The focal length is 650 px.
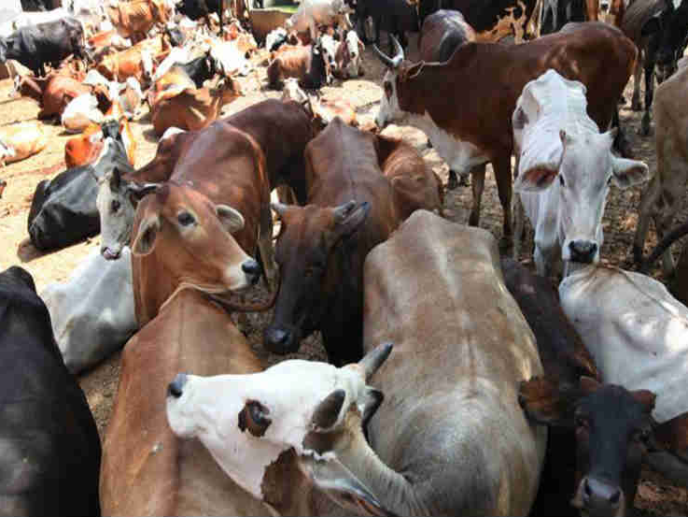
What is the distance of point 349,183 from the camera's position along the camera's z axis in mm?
5176

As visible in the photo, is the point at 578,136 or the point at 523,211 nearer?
the point at 578,136

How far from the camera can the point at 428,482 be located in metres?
2.79

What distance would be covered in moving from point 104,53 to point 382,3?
8.03 meters

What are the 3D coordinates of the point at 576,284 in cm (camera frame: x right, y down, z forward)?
(153, 17, 429)

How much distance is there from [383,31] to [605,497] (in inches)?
656

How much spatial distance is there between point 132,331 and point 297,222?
2.86 m

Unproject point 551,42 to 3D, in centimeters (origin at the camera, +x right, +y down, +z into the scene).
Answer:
(222, -231, 698)

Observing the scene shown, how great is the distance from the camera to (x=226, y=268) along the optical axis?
4.40m

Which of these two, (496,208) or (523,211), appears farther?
(496,208)

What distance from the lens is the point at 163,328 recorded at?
12.5 ft

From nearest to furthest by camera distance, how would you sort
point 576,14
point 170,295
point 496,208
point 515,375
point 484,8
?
1. point 515,375
2. point 170,295
3. point 496,208
4. point 576,14
5. point 484,8

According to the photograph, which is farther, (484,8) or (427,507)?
(484,8)

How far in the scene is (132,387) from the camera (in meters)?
3.49

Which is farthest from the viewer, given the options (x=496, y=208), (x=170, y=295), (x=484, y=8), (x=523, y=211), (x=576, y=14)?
(x=484, y=8)

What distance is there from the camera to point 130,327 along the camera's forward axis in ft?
21.1

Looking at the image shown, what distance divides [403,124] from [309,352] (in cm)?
452

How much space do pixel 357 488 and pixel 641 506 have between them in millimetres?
2498

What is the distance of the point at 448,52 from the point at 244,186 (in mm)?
4884

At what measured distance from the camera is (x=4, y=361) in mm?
3856

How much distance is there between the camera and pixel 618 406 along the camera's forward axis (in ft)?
9.63

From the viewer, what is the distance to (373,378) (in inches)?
149

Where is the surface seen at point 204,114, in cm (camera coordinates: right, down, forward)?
(-263, -272, 1227)
